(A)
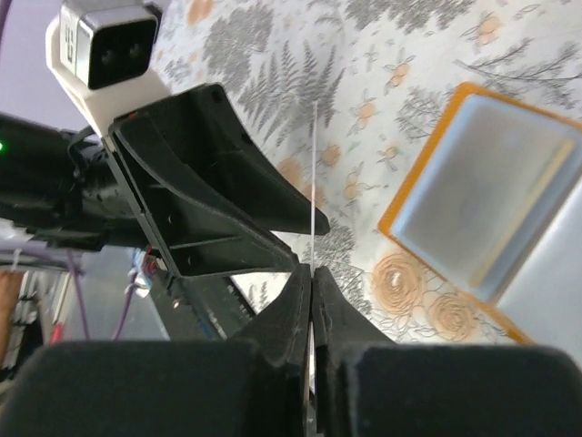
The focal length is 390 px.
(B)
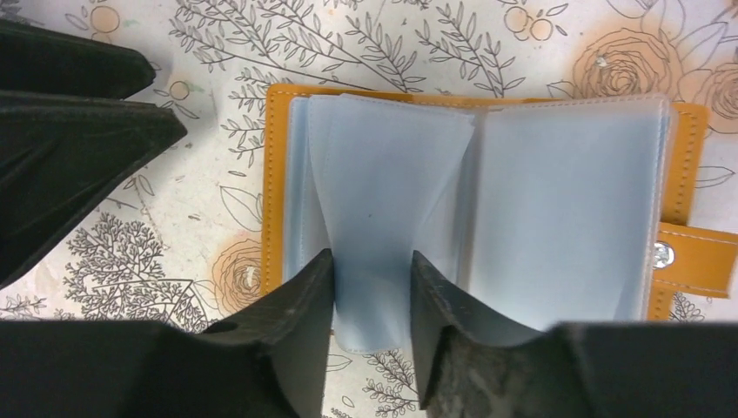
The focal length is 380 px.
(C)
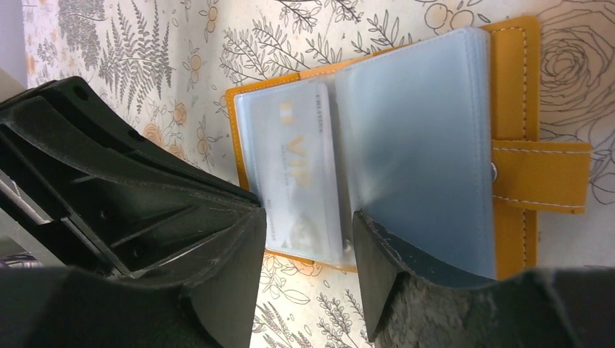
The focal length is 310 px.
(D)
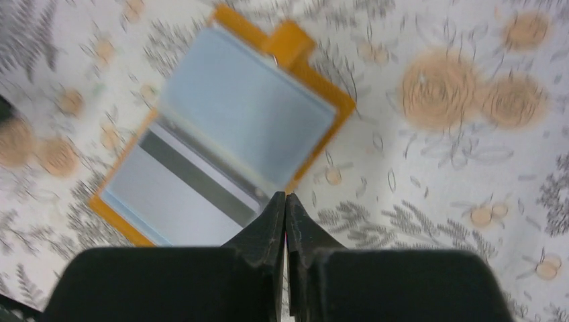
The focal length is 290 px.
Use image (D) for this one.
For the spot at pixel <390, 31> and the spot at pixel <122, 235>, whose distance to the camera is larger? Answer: The spot at pixel <122, 235>
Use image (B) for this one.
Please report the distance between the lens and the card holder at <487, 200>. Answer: 6 inches
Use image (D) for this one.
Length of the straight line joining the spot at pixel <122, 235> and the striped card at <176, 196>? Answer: 2 inches
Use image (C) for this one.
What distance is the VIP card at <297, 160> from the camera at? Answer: 6 inches
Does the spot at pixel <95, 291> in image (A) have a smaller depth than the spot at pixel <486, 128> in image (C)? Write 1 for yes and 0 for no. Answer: 0
